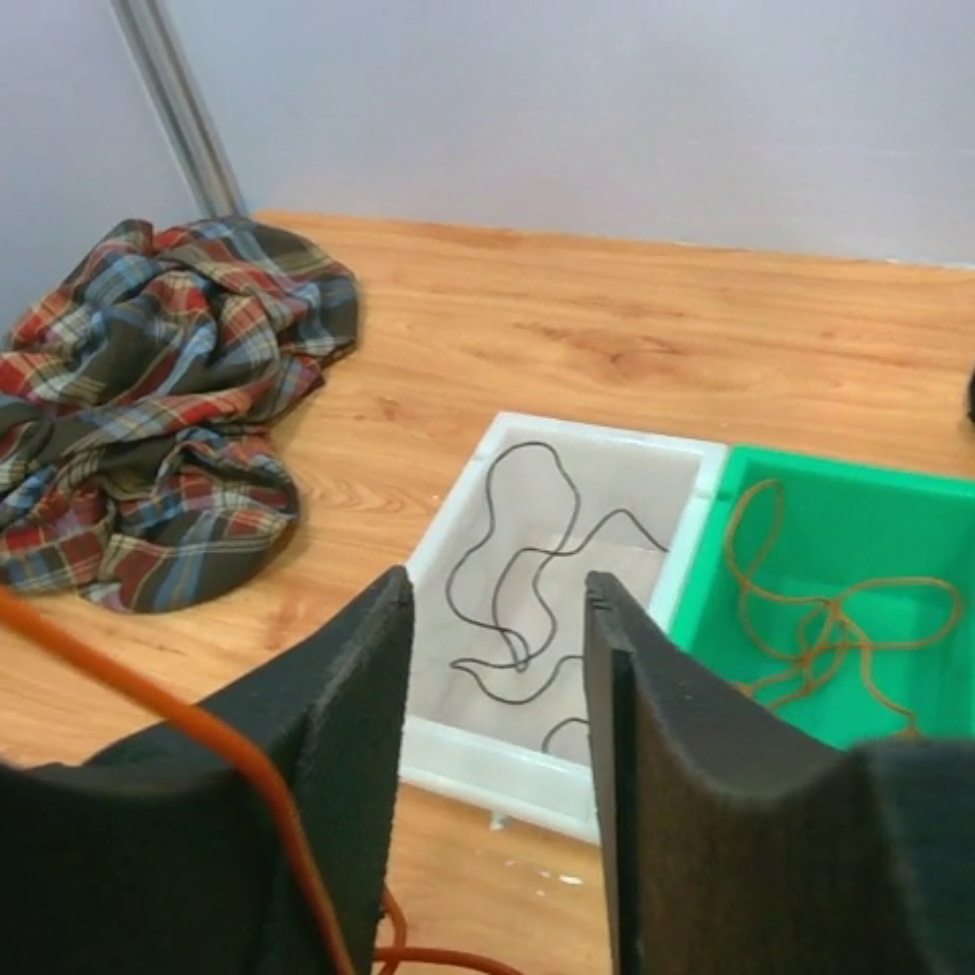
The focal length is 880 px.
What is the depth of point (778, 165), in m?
0.62
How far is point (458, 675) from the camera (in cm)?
42.5
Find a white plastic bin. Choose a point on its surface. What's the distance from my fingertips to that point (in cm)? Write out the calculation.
Where the fingertips would meet: at (501, 598), depth ≈ 14.9 cm
White plastic bin: at (476, 756), depth ≈ 35.6 cm
Forward = object depth − fingertip depth = 35.6 − 14.9 = 20.7 cm
Right of the fingertips ≈ -1.9 cm
Down from the fingertips ≈ 9.2 cm
Straight-line distance = √(forward² + right² + down²) = √(20.7² + (-1.9)² + 9.2²) = 22.7 cm
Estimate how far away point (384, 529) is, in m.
0.52
